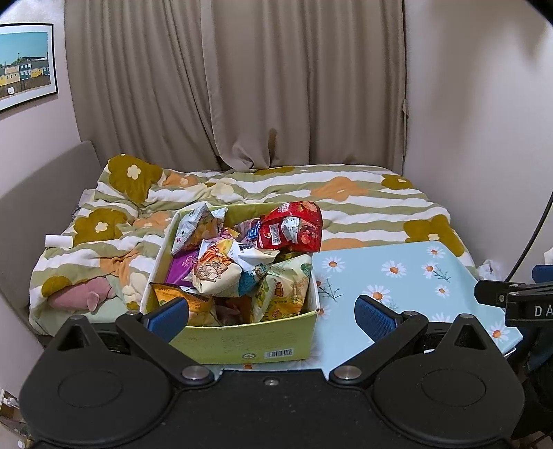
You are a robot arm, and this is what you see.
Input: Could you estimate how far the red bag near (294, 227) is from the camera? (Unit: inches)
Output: 15.3
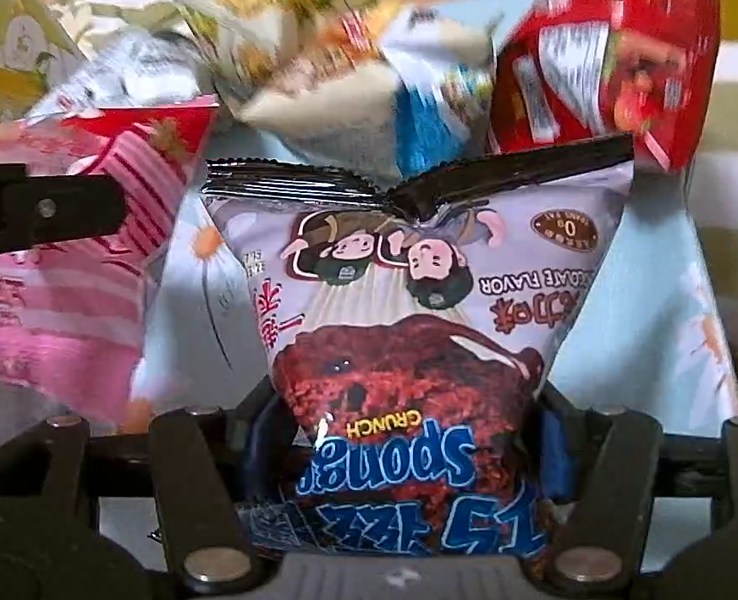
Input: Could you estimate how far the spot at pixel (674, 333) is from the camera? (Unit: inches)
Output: 7.3
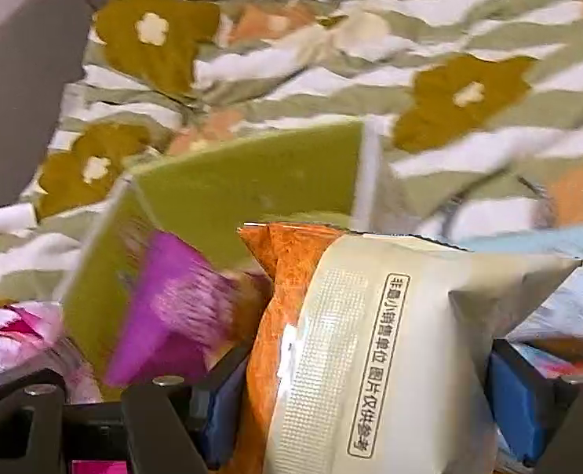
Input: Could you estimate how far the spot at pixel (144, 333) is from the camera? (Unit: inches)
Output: 17.1
